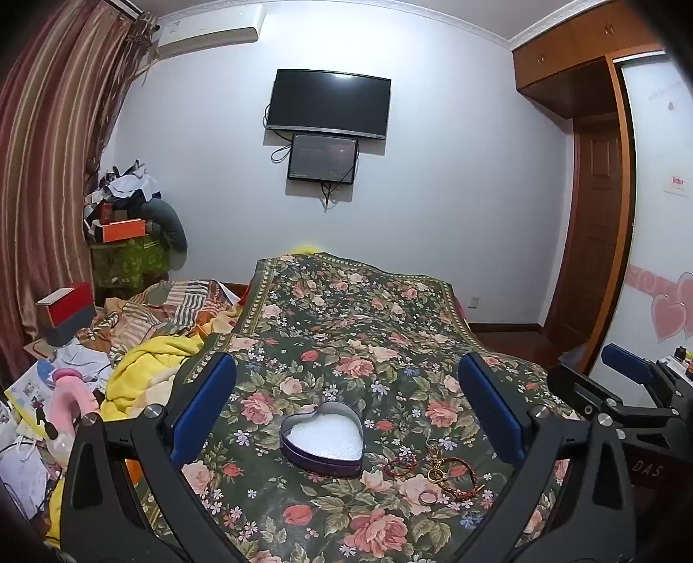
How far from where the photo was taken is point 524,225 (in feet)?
5.65

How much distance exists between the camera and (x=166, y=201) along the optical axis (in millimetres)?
1474

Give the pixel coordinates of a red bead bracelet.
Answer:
(400, 465)

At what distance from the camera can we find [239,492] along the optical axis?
187 millimetres

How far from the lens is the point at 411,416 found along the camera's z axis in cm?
34.2

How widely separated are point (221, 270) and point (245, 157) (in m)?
0.77

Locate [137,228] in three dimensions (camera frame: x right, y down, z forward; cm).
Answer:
(-118.6, -28.5, 113.2)

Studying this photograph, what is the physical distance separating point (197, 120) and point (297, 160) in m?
0.81

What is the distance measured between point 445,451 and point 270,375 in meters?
0.28

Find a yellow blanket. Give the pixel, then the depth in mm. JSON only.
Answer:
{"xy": [147, 373], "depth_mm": 361}

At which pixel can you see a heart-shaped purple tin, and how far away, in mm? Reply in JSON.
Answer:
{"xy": [323, 437], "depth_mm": 267}

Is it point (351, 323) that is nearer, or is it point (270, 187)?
point (351, 323)

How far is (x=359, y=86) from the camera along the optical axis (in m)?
1.33

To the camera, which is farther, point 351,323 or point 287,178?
point 287,178

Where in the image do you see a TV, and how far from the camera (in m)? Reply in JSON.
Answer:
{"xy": [329, 103], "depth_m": 1.350}

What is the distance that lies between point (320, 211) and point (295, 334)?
1119 millimetres

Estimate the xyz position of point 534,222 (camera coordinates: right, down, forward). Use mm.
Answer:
(1500, -451, 1720)

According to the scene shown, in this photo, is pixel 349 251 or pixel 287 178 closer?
pixel 287 178

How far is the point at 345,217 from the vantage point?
1.64 metres

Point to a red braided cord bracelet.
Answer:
(464, 478)

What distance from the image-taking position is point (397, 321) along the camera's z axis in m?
0.81

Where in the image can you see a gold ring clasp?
[437,473]

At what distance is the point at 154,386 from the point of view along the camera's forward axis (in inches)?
12.61
